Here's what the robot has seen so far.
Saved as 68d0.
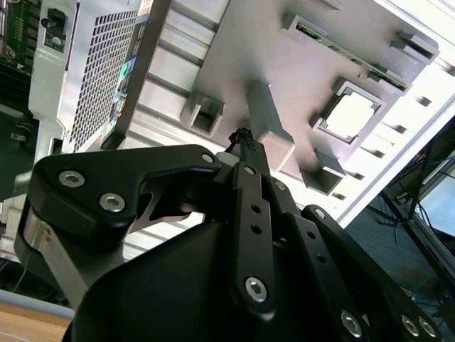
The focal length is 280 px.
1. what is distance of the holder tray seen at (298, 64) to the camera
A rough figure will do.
About 12 in.
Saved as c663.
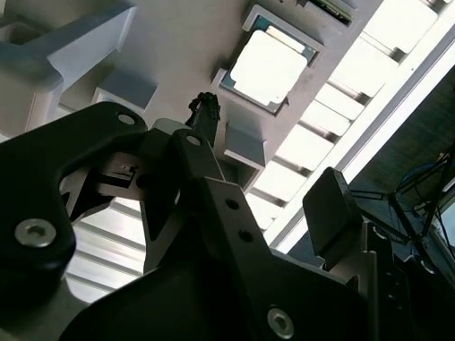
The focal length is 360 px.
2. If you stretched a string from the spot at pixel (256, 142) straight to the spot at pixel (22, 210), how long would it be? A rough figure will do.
Just about 9 in.
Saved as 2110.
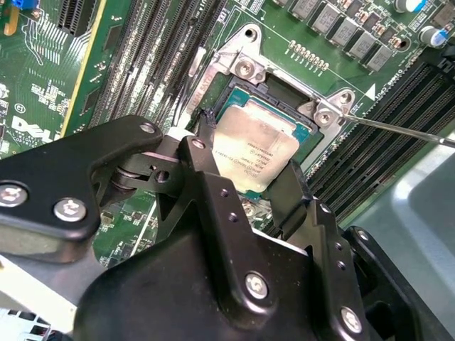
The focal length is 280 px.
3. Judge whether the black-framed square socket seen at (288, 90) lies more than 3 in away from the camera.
yes
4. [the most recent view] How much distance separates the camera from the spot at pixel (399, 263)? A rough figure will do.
That's 6 in.
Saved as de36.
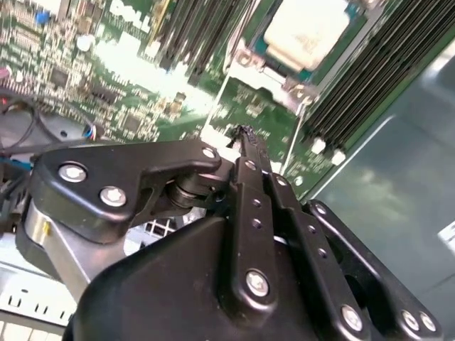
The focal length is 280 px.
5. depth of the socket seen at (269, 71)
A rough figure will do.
Estimated at 8 in.
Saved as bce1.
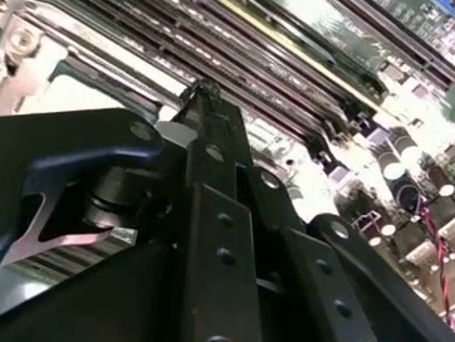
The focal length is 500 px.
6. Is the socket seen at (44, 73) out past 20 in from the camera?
no
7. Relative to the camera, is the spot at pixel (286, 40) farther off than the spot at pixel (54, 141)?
yes
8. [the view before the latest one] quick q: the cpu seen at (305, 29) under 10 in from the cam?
yes
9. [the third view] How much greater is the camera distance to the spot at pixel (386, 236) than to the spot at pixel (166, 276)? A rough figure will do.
About 4 in further away.
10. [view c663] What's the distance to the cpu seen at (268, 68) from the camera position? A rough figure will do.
About 10 in.
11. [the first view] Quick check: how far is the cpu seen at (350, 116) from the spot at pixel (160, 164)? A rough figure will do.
Best guess: 11 in.
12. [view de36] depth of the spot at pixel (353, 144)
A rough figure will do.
The spot at pixel (353, 144) sits about 9 in away.
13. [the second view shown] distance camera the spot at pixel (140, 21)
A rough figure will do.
About 10 in from the camera.
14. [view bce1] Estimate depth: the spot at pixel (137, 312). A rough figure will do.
I'd say 3 in.
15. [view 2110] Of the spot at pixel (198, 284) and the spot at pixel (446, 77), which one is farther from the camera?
That's the spot at pixel (446, 77).
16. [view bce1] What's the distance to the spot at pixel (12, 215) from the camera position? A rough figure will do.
About 3 in.
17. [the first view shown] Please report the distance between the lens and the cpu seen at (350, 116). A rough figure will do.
I'd say 13 in.
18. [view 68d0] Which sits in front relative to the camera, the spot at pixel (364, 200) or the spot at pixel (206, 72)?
The spot at pixel (206, 72) is in front.
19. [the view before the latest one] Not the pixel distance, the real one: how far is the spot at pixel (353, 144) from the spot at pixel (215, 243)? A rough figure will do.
The distance is about 7 in.
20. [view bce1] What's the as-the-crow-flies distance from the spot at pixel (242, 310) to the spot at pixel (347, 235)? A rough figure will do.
Estimated: 2 in.
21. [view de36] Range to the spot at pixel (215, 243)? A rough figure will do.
The depth is 3 in.
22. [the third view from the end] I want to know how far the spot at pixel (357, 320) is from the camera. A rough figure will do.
That's 3 in.
